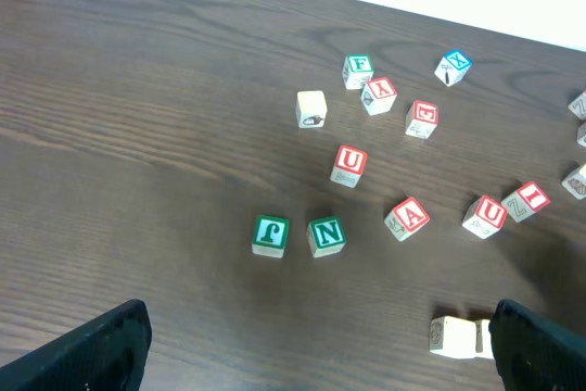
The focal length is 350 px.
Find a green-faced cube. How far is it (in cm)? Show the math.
Position in the image: (269, 238)
Edges: (266, 256), (274, 217)
Size in the image = √((274 − 266)² + (256 − 217)²) = 40 px
Real size ≈ 3.8 cm
Distance = focal length × real size / size in the image = 350 × 3.8 / 40 = 33.2 cm
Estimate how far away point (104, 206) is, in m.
0.350
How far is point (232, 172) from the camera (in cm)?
38.6
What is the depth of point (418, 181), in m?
0.412
